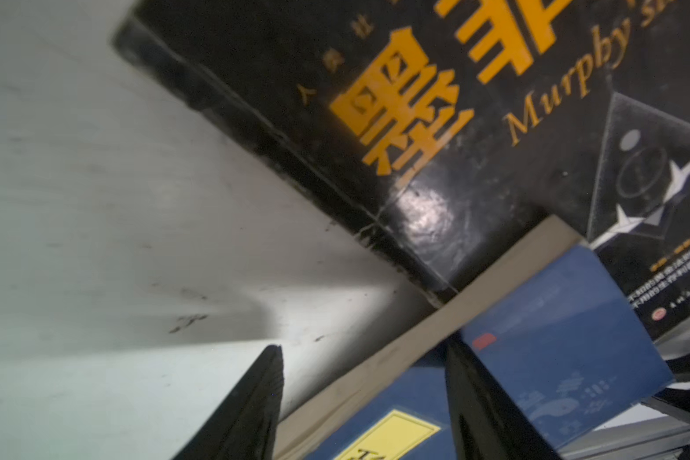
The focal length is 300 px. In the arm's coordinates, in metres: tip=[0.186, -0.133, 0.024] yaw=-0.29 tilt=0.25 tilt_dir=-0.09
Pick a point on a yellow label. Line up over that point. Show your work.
Yellow label: at (401, 431)
Going straight down, the gripper lands at: (357, 319)
Error right in the image ≈ 0.016 m
Error up in the image ≈ -0.055 m
Image right, in the arm's axes = (cos(yaw), sin(yaw)) = (cos(-0.29), sin(-0.29)) = (0.958, -0.286)
Image up, in the arm's axes = (-sin(yaw), cos(yaw)) = (0.286, 0.958)
Move = error right · image right + error up · image up = 0.016 · (0.958, -0.286) + (-0.055) · (0.286, 0.958) = (0.000, -0.057) m
Target = tip + move = (0.186, -0.133) + (0.000, -0.057) = (0.186, -0.190) m
Length of the move = √(0.000² + (-0.057)²) = 0.057 m
Lined up before the move (within 0.02 m)? 0.057 ≥ 0.02, so no
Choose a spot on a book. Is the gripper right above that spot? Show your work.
Book: at (468, 82)
Going straight down, the gripper lands at: (357, 319)
Error right in the image ≈ 0.023 m
Error up in the image ≈ 0.079 m
Image right, in the arm's axes = (cos(yaw), sin(yaw)) = (cos(-0.29), sin(-0.29)) = (0.958, -0.286)
Image up, in the arm's axes = (-sin(yaw), cos(yaw)) = (0.286, 0.958)
Move = error right · image right + error up · image up = 0.023 · (0.958, -0.286) + 0.079 · (0.286, 0.958) = (0.045, 0.069) m
Target = tip + move = (0.186, -0.133) + (0.045, 0.069) = (0.231, -0.064) m
Length of the move = √(0.045² + 0.069²) = 0.082 m
Lined up (within 0.02 m)? 0.082 ≥ 0.02, so no
